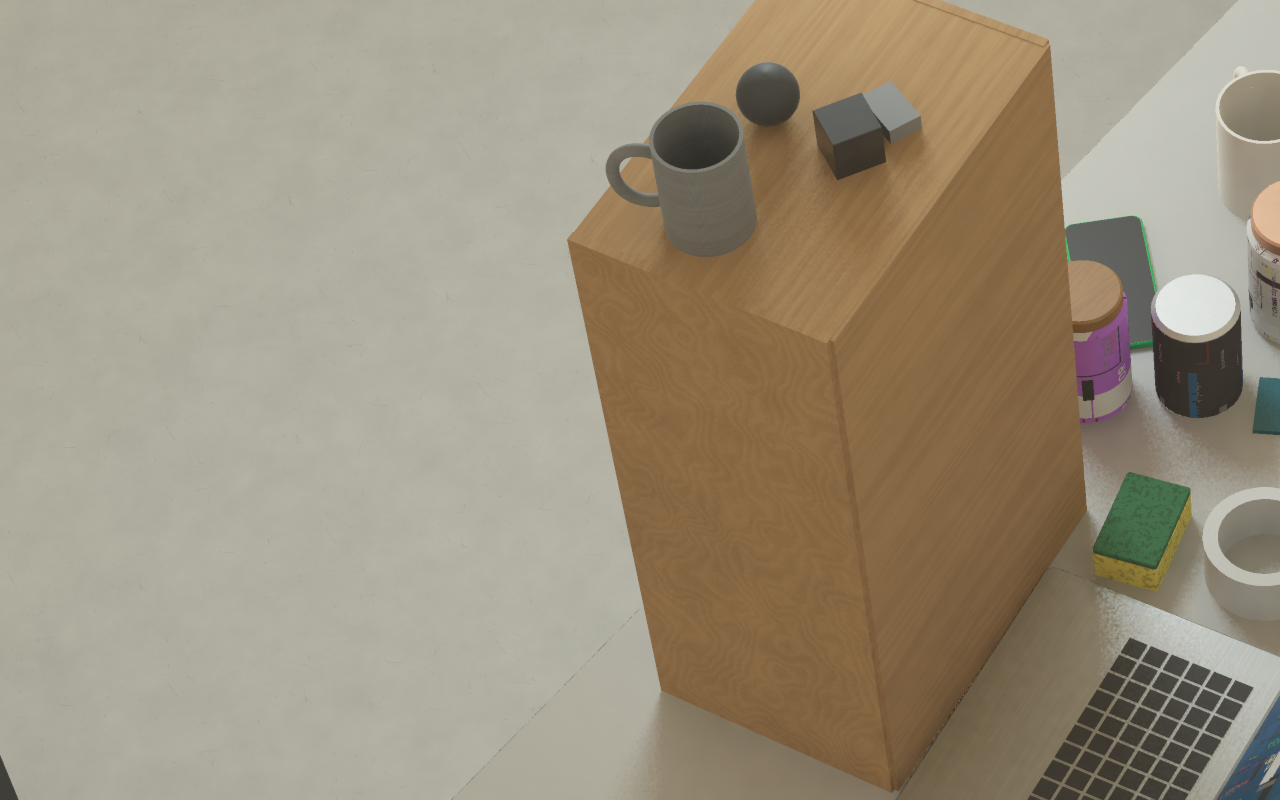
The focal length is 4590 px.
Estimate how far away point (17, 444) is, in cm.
517.0
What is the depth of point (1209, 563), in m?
3.725
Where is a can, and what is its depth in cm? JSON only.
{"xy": [1197, 346], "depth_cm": 379.2}
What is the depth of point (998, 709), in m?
3.697
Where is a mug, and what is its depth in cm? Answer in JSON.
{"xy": [695, 178], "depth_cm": 323.0}
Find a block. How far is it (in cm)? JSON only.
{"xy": [893, 112], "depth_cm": 334.3}
